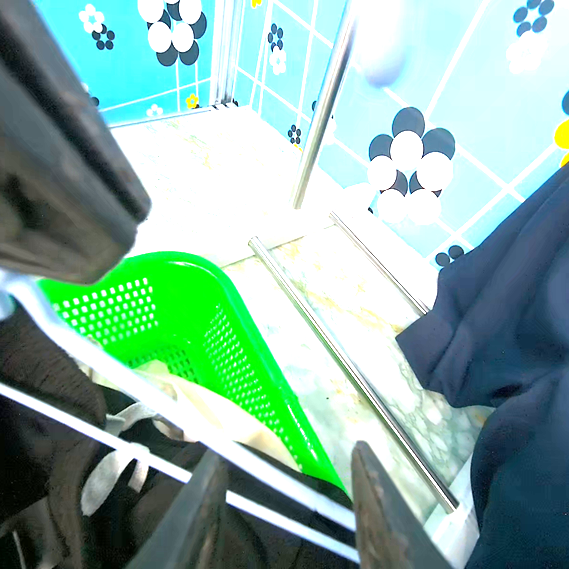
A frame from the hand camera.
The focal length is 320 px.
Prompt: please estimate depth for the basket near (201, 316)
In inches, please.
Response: 13.0in

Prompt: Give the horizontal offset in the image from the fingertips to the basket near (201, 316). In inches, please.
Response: 3.3in to the left

